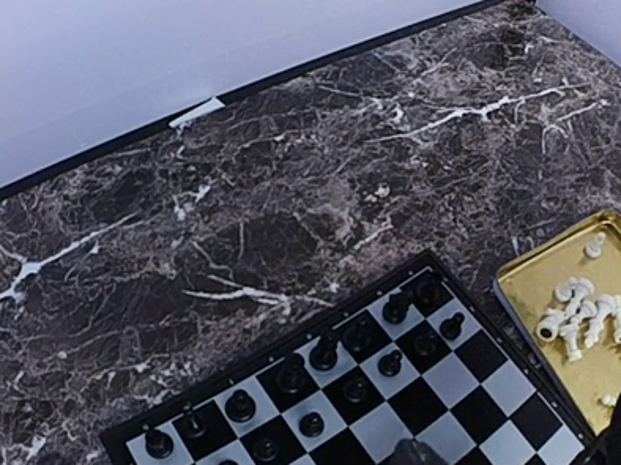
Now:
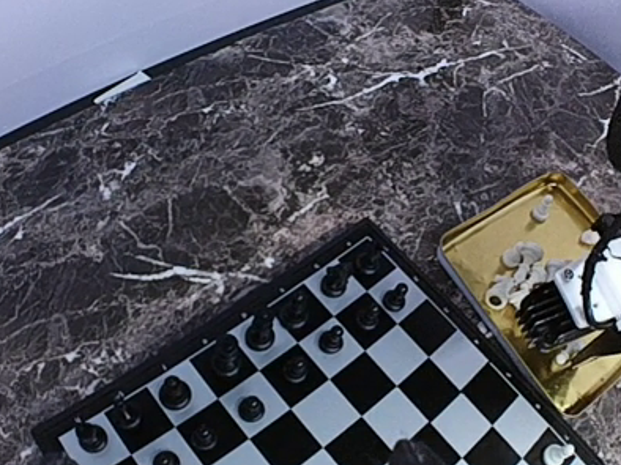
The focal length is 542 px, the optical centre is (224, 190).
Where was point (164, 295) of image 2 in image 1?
[233, 314]
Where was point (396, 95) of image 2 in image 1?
[459, 130]
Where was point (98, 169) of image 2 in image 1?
[173, 190]
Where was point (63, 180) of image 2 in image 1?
[140, 199]
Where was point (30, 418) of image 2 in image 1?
[98, 423]
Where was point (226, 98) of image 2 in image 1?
[297, 127]
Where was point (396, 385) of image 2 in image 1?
[448, 409]
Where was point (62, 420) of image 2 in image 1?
[129, 426]
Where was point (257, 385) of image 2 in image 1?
[318, 403]
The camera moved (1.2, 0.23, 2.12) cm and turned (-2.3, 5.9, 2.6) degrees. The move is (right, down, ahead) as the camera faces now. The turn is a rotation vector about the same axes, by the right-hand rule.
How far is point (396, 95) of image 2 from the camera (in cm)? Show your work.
In image 1: (459, 130)
Lens distortion: too large to triangulate
Estimated depth ≈ 50.9 cm
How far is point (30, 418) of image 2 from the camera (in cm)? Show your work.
In image 1: (98, 423)
Lens distortion: too large to triangulate
Estimated depth ≈ 31.5 cm
